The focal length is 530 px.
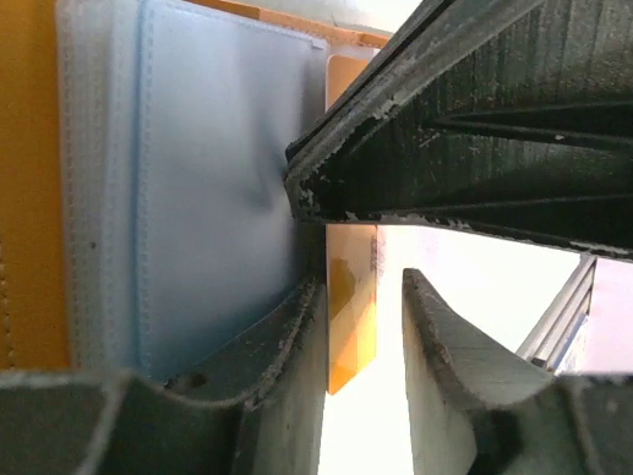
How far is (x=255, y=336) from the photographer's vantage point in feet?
0.318

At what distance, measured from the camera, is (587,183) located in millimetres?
94

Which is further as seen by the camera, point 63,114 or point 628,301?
point 628,301

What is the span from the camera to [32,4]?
0.274ft

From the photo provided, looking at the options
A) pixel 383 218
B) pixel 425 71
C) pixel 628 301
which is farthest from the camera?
pixel 628 301

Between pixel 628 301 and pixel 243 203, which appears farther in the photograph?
pixel 628 301

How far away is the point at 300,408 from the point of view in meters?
0.087

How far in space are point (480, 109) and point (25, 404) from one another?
0.254ft

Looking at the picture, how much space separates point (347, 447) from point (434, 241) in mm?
88

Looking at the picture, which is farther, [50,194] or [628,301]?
[628,301]

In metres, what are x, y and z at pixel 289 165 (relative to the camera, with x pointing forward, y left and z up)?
(0.108, 0.005, 0.015)

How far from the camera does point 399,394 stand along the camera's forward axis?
219mm

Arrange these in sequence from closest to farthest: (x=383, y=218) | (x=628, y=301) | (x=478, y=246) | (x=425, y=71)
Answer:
(x=425, y=71) → (x=383, y=218) → (x=478, y=246) → (x=628, y=301)

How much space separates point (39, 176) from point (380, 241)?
0.372 feet

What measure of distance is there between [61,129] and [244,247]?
0.139 ft

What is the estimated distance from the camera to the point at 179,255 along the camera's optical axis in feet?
0.335

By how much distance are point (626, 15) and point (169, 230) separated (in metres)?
0.084

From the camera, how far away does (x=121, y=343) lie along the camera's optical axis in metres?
0.097

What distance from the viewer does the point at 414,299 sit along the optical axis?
11.5 centimetres

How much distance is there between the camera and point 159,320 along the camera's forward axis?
3.96 inches

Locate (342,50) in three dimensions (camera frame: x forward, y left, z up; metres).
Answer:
(0.136, -0.007, 0.049)

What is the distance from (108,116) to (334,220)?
46 millimetres

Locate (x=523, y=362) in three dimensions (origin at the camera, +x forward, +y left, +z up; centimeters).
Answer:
(8.0, -3.2, -2.0)
